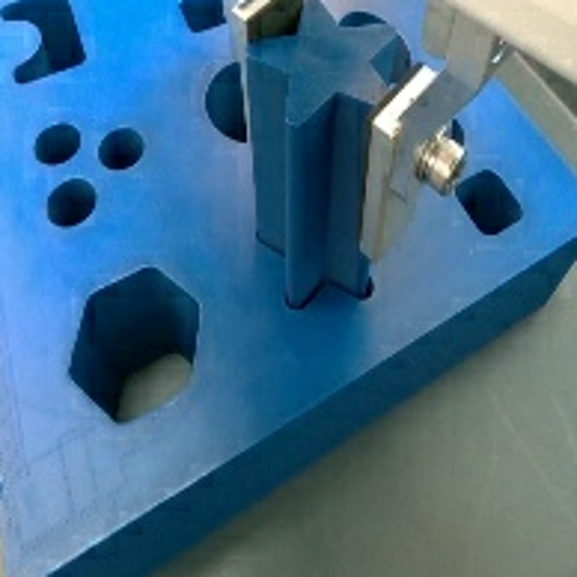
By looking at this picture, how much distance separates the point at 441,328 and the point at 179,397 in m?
0.092

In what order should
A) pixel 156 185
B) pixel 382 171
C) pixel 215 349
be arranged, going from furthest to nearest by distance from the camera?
pixel 156 185 → pixel 215 349 → pixel 382 171

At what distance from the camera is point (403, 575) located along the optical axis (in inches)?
6.79

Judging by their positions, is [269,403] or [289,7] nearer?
[289,7]

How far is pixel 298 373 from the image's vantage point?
0.500 feet

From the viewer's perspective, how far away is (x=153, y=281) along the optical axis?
0.568 ft

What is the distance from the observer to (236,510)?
0.572ft

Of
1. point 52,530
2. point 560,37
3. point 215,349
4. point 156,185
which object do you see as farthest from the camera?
point 156,185

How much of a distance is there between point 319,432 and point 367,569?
0.144 ft

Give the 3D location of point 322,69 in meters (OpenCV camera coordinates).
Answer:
(0.009, -0.043, 0.119)

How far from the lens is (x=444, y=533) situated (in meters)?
0.179

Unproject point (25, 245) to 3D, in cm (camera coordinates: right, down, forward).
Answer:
(-9.6, -1.2, 17.0)

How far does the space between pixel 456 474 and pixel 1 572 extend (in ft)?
0.570

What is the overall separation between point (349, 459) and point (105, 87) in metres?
0.161

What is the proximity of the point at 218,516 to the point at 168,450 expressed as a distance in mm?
39

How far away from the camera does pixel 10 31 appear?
221mm

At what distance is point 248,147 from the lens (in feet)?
0.635

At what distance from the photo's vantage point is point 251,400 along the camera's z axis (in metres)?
0.148

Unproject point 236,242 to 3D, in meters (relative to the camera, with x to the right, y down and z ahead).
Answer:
(-0.019, -0.013, 0.173)

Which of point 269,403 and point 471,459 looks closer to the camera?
point 269,403

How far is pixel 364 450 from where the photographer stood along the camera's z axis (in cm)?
19.1

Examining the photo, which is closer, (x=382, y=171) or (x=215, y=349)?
(x=382, y=171)

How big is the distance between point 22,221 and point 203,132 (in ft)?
0.243
